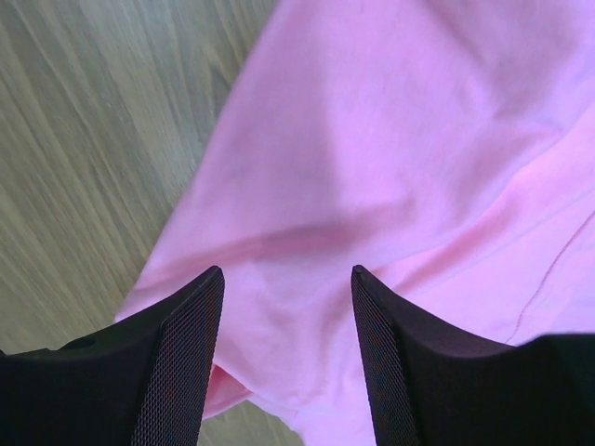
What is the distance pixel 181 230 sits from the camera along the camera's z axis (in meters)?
0.19

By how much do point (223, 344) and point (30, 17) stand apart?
0.596ft

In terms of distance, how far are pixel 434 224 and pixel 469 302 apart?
0.07m

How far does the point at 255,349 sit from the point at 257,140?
0.13 meters

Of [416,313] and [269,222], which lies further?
[269,222]

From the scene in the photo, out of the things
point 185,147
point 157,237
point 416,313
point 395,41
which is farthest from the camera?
point 157,237

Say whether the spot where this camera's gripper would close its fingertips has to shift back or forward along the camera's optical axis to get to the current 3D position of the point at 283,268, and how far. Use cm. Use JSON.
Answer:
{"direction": "forward", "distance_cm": 5.2}

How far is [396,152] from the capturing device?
17.6 cm

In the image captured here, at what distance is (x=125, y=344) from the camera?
73 mm

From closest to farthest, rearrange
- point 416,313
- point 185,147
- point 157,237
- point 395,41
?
point 416,313 → point 395,41 → point 185,147 → point 157,237

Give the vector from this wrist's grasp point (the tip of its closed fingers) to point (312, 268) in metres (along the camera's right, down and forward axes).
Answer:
(0.013, 0.004, 0.054)

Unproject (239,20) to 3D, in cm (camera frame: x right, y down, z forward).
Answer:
(-2.6, -8.6, 15.2)

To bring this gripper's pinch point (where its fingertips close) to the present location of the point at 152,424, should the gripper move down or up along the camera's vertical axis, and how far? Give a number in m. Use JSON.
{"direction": "down", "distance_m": 0.024}

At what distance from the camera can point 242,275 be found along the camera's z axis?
0.20 m

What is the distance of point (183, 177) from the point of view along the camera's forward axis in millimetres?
182

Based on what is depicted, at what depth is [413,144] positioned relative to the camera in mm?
173

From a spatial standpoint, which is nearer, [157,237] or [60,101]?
[60,101]

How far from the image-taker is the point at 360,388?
25.1 cm

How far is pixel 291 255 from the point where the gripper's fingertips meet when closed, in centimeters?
4.9

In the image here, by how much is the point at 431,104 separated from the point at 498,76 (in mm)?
28

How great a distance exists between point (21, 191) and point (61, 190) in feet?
0.07

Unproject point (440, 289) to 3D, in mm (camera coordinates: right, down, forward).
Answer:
(84, 39, 218)

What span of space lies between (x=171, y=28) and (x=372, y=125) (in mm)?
97

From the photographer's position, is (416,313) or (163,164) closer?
(416,313)

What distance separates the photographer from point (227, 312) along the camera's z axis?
0.707 ft

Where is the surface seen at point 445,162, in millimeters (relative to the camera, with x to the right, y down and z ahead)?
(71, -31, 176)

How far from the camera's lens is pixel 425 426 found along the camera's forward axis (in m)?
0.07
